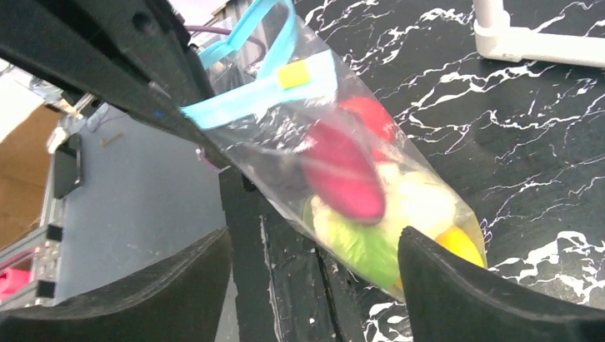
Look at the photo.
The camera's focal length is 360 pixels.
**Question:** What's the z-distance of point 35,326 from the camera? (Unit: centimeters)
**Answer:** around 4.7 centimeters

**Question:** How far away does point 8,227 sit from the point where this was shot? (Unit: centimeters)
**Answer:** around 112.0 centimeters

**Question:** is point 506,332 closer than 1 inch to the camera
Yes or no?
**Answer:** no

